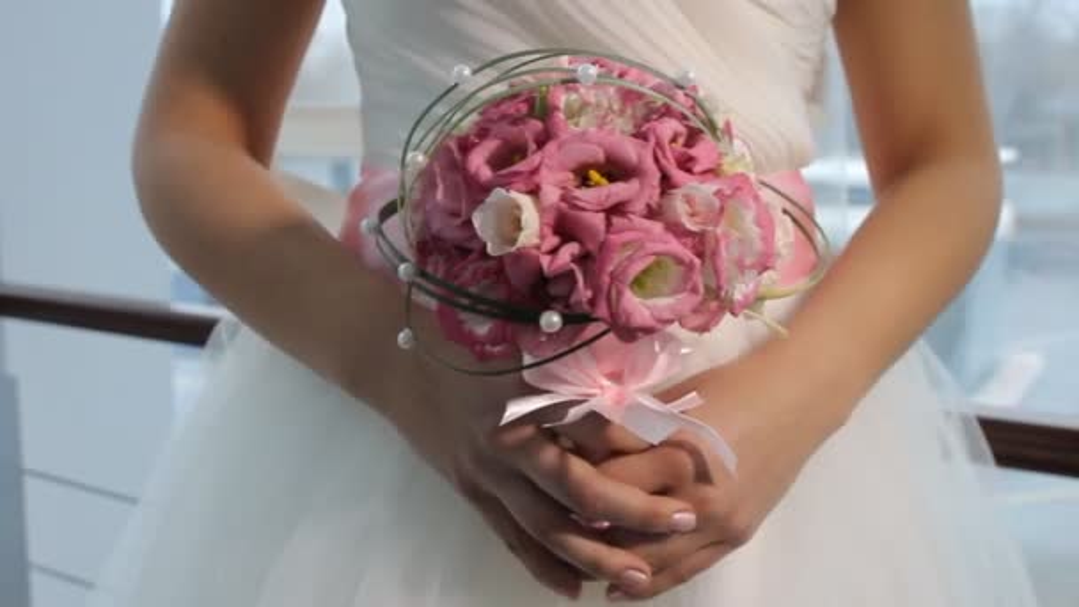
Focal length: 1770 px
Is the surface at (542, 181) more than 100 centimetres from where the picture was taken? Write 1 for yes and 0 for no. 0
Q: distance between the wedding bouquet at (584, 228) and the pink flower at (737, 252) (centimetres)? 7.8 centimetres
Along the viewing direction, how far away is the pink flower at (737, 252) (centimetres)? 85.1 centimetres
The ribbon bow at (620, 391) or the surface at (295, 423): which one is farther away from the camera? the surface at (295, 423)
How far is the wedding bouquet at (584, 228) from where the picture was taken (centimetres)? 82.7 centimetres
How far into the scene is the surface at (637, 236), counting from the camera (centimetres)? 82.2 centimetres
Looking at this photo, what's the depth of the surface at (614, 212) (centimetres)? 83.7 centimetres
